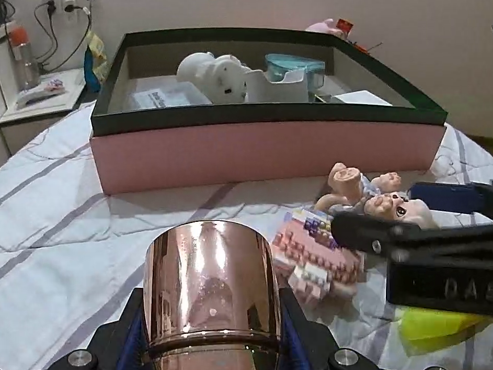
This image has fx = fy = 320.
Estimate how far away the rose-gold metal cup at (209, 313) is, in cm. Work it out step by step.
Real size ≈ 4.1 cm
Edges: (144, 315), (280, 311)
Size in the image = sqrt((280 - 144)^2 + (315 - 311)^2) = 136 px
Depth = focal length * real size / size in the image = 320 * 4.1 / 136 = 9.6 cm
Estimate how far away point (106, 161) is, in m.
0.20
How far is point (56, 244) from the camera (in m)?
0.18
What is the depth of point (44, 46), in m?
1.09
